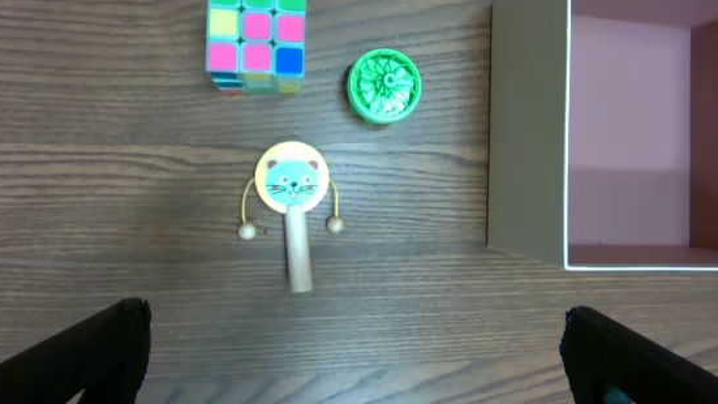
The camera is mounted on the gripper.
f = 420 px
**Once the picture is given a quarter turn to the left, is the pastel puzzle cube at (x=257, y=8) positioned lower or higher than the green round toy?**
Lower.

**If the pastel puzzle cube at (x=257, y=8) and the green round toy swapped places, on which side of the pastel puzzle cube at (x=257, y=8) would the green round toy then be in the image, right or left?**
Left.

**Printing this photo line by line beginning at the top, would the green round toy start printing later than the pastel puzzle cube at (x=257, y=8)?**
Yes.

